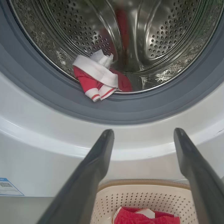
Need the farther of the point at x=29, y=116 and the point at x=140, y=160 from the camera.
The point at x=140, y=160
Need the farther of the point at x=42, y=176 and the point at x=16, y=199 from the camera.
The point at x=16, y=199
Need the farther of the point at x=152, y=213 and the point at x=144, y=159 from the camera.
The point at x=152, y=213
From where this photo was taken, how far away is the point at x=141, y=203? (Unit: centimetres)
Around 40.2 centimeters
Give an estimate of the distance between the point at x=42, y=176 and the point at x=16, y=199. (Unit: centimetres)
Around 18.0 centimeters
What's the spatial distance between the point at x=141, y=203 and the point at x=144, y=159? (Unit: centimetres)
Around 18.4 centimeters
